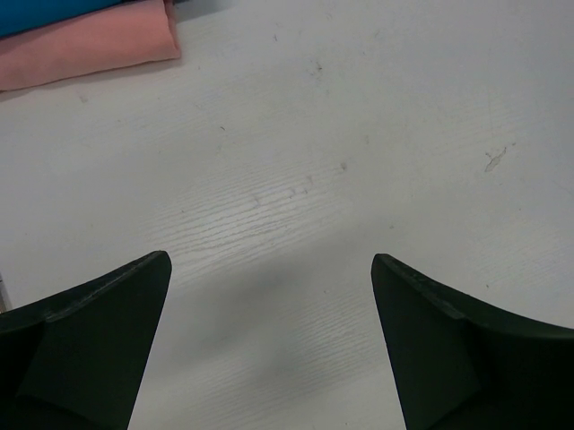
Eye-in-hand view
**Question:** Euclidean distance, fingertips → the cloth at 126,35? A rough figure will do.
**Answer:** From the end effector fingertips to the cloth at 126,35 it is 21 cm.

